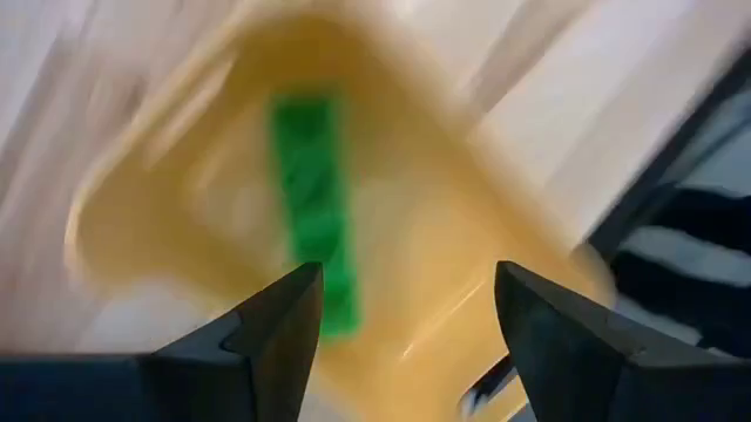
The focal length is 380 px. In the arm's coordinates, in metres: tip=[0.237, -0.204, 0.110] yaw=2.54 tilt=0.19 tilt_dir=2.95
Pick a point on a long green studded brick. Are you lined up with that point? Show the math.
Long green studded brick: pixel (313, 205)
Going straight down, the gripper lands at: (359, 190)
Error right in the image ≈ -0.028 m
Error up in the image ≈ -0.002 m
Image right, in the arm's axes = (cos(yaw), sin(yaw)) = (cos(2.54), sin(2.54)) = (-0.824, 0.566)
Image up, in the arm's axes = (-sin(yaw), cos(yaw)) = (-0.566, -0.824)
Move = error right × image right + error up × image up = -0.028 × (-0.824, 0.566) + (-0.002) × (-0.566, -0.824) = (0.024, -0.014) m
Target = tip + move = (0.237, -0.204) + (0.024, -0.014) = (0.261, -0.218) m
Distance to move = √(0.024² + (-0.014)²) = 0.028 m
Lined up (within 0.02 m)? 0.028 ≥ 0.02, so no
